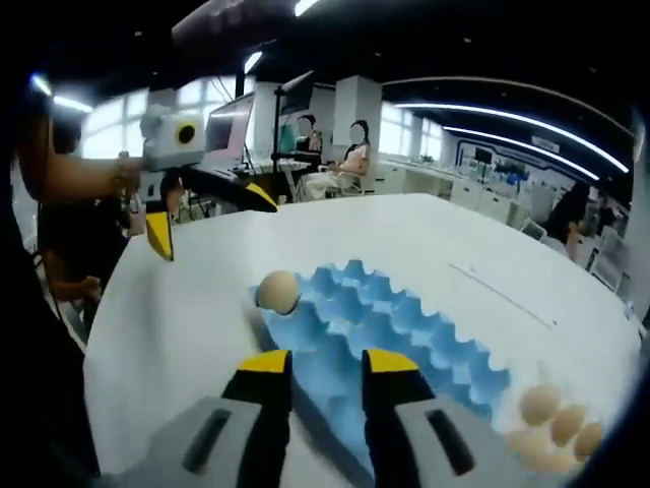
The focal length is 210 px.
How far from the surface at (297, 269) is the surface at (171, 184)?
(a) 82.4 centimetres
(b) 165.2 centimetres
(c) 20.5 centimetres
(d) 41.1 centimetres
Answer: c
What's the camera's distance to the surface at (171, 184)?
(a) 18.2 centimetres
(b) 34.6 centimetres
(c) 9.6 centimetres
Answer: a
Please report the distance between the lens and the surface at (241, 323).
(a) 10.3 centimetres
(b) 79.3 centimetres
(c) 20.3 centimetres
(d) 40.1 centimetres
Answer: c
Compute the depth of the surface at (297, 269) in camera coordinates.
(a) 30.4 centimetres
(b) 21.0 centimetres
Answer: a
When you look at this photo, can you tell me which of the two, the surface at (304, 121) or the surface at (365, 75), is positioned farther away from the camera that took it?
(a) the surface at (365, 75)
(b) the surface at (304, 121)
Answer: a
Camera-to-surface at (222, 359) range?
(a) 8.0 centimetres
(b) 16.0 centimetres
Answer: b
